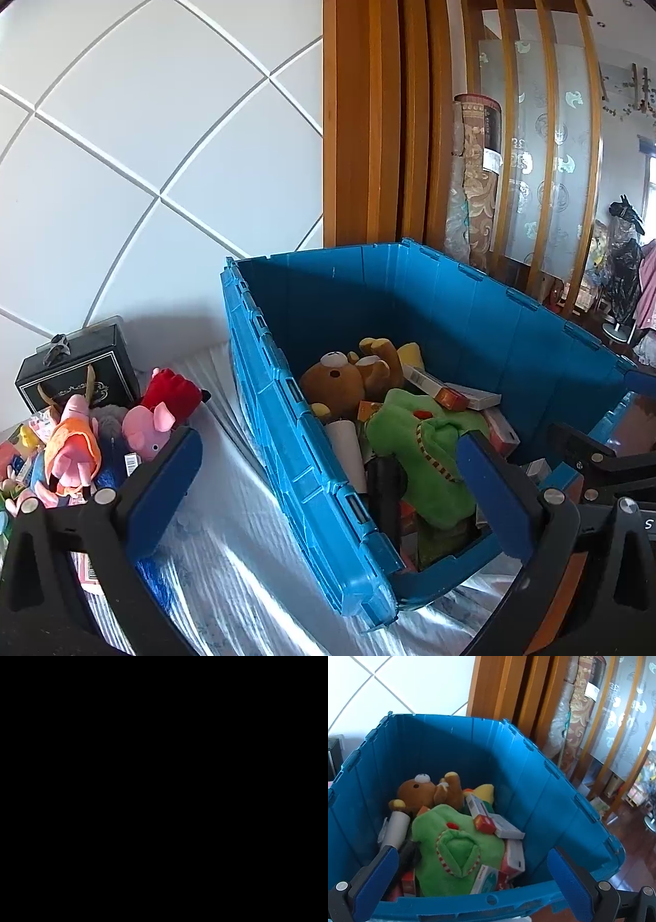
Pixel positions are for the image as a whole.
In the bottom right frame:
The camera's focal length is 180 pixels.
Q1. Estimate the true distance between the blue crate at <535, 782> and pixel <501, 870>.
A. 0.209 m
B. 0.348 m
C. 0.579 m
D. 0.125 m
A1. A

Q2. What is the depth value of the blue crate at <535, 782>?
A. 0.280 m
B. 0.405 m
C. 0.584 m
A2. B

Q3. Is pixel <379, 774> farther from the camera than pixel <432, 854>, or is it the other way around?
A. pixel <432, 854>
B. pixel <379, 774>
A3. B

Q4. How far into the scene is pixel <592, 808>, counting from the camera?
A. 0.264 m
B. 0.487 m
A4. A

